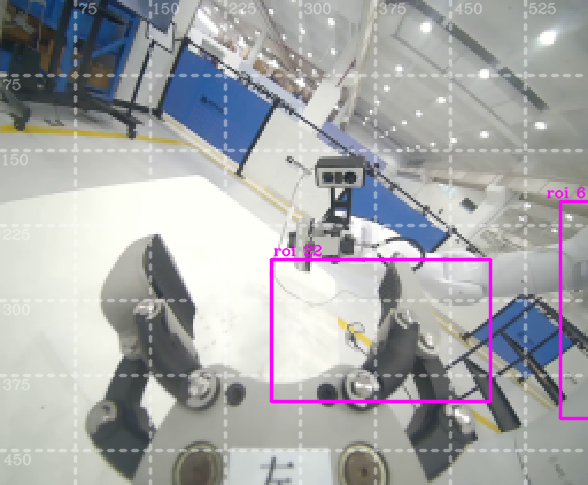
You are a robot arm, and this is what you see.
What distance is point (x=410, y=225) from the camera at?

306 cm.

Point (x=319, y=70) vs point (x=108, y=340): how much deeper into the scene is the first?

591 cm.

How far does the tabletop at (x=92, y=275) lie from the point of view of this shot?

28 cm.

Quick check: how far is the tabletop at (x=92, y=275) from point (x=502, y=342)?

566 cm.

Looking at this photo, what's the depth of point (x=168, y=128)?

307 cm.

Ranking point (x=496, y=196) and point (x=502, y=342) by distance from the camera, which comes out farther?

Point (x=496, y=196).

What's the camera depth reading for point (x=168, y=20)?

199 cm.

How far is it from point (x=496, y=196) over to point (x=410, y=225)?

354 cm.

